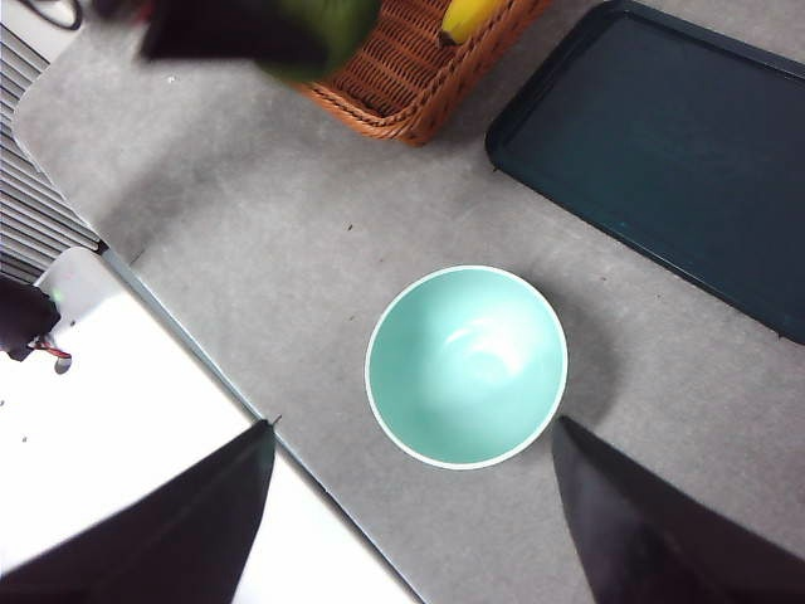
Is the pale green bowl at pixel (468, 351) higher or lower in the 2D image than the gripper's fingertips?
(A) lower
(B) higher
(B) higher

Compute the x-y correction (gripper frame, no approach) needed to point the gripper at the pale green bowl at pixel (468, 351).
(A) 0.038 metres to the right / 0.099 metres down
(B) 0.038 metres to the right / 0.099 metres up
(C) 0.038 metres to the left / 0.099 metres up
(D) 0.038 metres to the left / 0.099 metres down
(A) 0.038 metres to the right / 0.099 metres down

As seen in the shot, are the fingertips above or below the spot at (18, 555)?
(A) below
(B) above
(B) above

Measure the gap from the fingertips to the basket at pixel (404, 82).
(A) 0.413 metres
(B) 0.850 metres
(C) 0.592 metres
(A) 0.413 metres

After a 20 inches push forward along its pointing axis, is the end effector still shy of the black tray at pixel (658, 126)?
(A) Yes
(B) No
(B) No

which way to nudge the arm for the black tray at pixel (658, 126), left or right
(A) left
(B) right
(B) right

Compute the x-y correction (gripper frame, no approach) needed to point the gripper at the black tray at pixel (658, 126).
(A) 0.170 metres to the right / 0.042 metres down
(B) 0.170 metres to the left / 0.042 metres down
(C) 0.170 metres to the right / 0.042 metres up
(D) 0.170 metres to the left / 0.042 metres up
(C) 0.170 metres to the right / 0.042 metres up

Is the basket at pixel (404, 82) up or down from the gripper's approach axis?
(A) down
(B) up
(B) up

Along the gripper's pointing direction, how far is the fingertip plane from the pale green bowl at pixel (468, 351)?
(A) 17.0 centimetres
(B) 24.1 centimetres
(B) 24.1 centimetres

